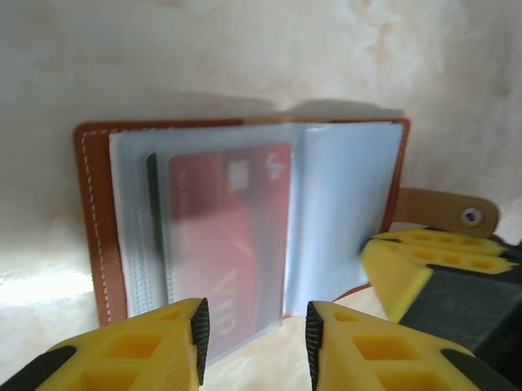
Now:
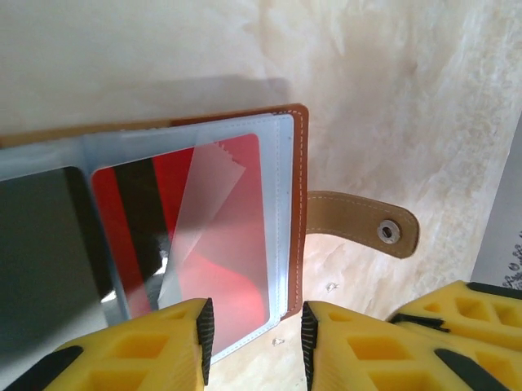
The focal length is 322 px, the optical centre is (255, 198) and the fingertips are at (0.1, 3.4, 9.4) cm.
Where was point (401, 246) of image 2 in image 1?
[483, 227]
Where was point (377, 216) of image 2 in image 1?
[459, 206]
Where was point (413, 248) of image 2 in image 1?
[494, 228]
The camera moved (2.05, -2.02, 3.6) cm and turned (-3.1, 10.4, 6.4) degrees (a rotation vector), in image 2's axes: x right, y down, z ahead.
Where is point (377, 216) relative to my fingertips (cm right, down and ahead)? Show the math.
Same point in image 1: (459, 206)
Lens distortion: small
Without the rotation = (459, 206) rotated by (3.1, -10.4, -6.4) degrees = (384, 171)
Shift in y = 171 − 216 = -45 px
Pixels from centre = 171 − 198 = -27 px
Depth = (focal length × move down − pixels from centre × move ahead) ÷ shift = (322 × (-2.02) − (-27) × 3.6) ÷ (-45) = (-650.44 − (-97.2)) ÷ (-45) = -553.24 ÷ (-45) = 12.3 cm
Right of the camera = (x − centre x) × depth ÷ focal length = (377 − 255) × 12.3 ÷ 322 = 4.7 cm
Down from the camera = (y − centre y) × depth ÷ focal length = (216 − 198) × 12.3 ÷ 322 = 0.7 cm
From the fingertips = (right, down, depth) − fingertips = (4.7, 0.7, 12.3) − (0.1, 3.4, 9.4) = (4.6, -2.7, 2.9) cm
Would the fingertips close on that exact spot? no
